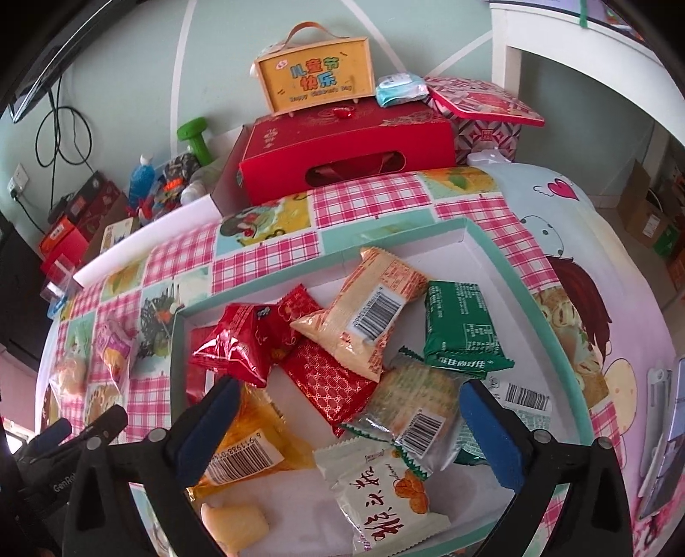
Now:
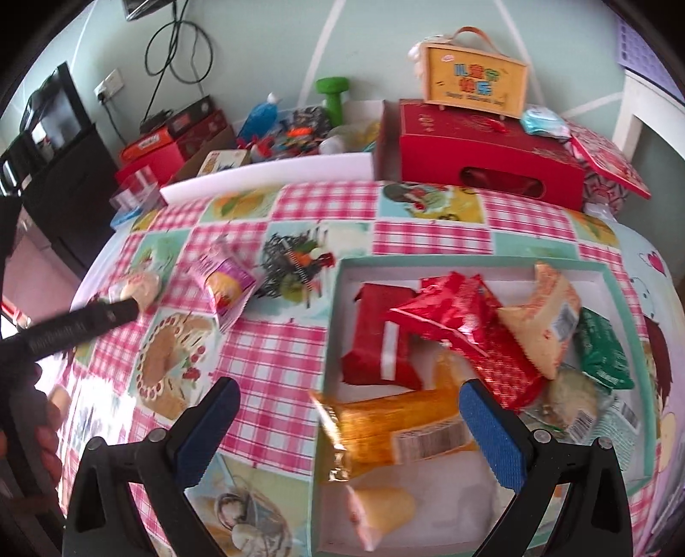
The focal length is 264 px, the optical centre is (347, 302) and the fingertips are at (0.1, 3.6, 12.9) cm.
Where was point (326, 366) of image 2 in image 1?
[172, 410]
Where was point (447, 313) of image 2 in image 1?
[225, 347]
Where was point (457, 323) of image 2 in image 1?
[237, 353]
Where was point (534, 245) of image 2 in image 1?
[371, 228]
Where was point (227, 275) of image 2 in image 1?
[112, 348]
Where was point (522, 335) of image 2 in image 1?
[323, 343]
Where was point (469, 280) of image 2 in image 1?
[243, 309]
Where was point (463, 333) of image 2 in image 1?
[246, 362]
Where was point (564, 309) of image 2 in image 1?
[374, 298]
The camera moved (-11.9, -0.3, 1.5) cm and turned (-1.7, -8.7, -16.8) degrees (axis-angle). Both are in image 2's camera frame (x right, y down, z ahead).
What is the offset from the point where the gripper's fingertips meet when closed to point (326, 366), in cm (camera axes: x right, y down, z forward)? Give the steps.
Same point in image 1: (172, 410)
Lens distortion: too large to triangulate
Depth by eye ≈ 17.8 cm
Right of the camera = (x − centre x) × depth / focal length = (326 − 347) × 17.8 / 264 = -1.4 cm
Down from the camera = (y − centre y) × depth / focal length = (366 − 302) × 17.8 / 264 = 4.3 cm
Offset = (right, down, depth) − fingertips = (-1.4, 4.3, 17.8) − (0.1, 3.6, 12.9) = (-1.5, 0.7, 4.9) cm
Would the fingertips close on that exact spot? no
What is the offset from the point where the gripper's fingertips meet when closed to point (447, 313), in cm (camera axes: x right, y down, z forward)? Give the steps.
Same point in image 1: (225, 347)
Lens distortion: too large to triangulate
Depth by eye ≈ 15.3 cm
Right of the camera ≈ 6.1 cm
Down from the camera ≈ 0.7 cm
Offset = (right, down, depth) − fingertips = (6.1, 0.7, 15.3) − (0.1, 3.6, 12.9) = (6.0, -2.9, 2.4) cm
Would the fingertips close on that exact spot? no
